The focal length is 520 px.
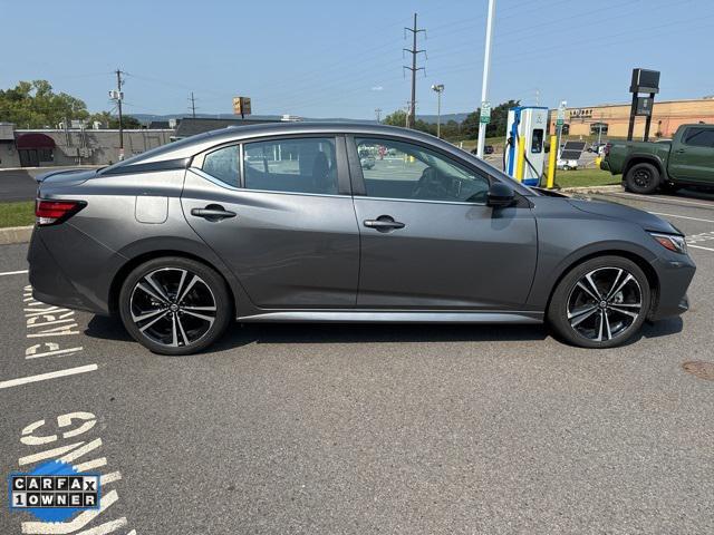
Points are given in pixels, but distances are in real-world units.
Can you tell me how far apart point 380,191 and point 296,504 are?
2.13 meters

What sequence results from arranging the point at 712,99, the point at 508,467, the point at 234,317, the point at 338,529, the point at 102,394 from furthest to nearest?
1. the point at 712,99
2. the point at 234,317
3. the point at 102,394
4. the point at 508,467
5. the point at 338,529

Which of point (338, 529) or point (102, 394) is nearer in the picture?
point (338, 529)

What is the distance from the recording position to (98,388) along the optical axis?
3.23 meters

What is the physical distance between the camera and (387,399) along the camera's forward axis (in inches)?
123

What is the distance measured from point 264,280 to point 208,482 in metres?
1.51

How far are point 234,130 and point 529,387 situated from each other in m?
2.66

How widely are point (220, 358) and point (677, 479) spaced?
2795 millimetres

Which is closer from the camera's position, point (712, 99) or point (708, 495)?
point (708, 495)

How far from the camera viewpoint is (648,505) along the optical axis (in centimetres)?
226

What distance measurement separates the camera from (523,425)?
288 cm

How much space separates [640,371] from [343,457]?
2.26 metres

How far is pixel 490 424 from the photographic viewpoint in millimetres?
2879

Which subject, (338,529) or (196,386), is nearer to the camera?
(338,529)

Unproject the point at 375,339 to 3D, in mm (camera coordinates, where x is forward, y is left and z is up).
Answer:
(4031, -144, -562)

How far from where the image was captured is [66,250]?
138 inches

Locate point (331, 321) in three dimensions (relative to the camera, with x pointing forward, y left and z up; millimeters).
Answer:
(3693, 180, -387)

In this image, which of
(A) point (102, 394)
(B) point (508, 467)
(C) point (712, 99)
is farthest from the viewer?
(C) point (712, 99)

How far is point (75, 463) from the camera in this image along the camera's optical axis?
2.50 metres

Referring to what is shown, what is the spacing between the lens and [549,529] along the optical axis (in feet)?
6.91

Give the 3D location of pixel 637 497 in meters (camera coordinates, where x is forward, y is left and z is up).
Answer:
(2.31, -1.25, -1.03)

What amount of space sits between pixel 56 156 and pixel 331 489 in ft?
251

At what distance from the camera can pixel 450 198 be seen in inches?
145
